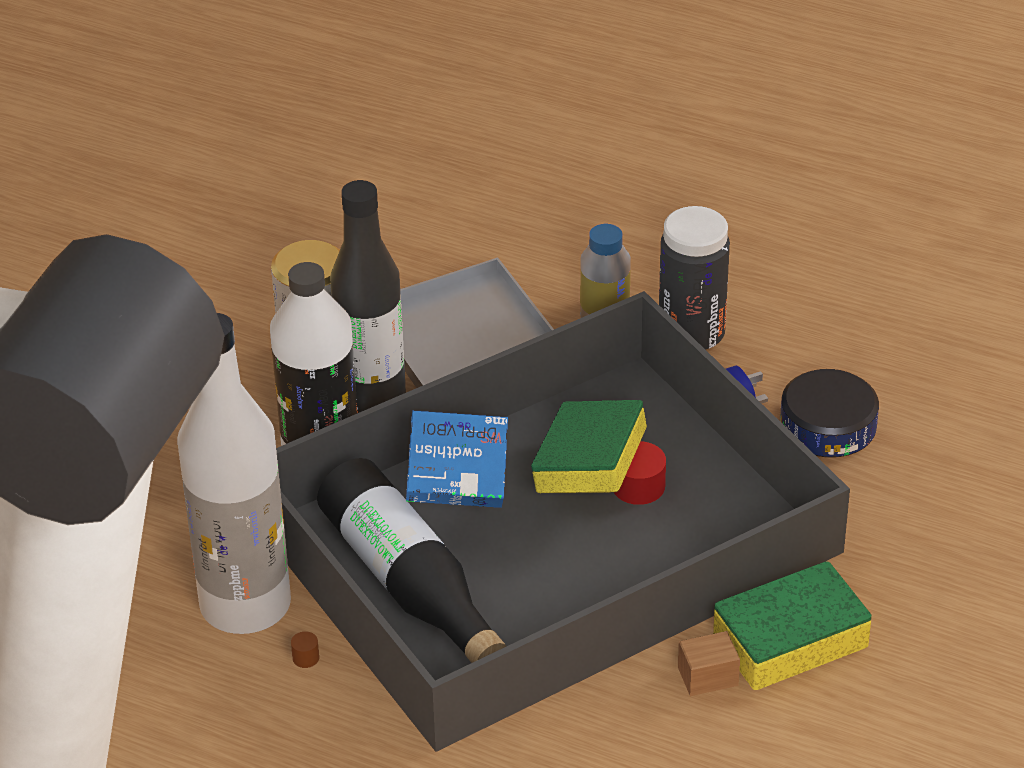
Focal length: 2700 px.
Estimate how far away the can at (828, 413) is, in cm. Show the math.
True size ≈ 8.4 cm
Edge pixels: (780, 413), (877, 413)
Size in the image = 877 - 780 = 97 px
Distance = focal length * true size / size in the image = 2700 * 8.4 / 97 = 233.8 cm
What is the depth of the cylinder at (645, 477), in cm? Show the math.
True size ≈ 5.2 cm
Edge pixels: (633, 503), (660, 449)
Size in the image = sqrt((660 - 633)^2 + (503 - 449)^2) = 60 px
Distance = focal length * true size / size in the image = 2700 * 5.2 / 60 = 234.0 cm
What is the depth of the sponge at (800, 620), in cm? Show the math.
True size ≈ 11.1 cm
Edge pixels: (734, 646), (858, 598)
Size in the image = sqrt((858 - 734)^2 + (646 - 598)^2) = 133 px
Distance = focal length * true size / size in the image = 2700 * 11.1 / 133 = 225.3 cm
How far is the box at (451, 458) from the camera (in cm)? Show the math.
True size ≈ 7.9 cm
Edge pixels: (409, 456), (505, 462)
Size in the image = sqrt((505 - 409)^2 + (462 - 456)^2) = 96 px
Distance = focal length * true size / size in the image = 2700 * 7.9 / 96 = 222.2 cm
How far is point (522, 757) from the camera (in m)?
2.110
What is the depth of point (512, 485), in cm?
233.0
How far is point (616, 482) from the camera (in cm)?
224.5
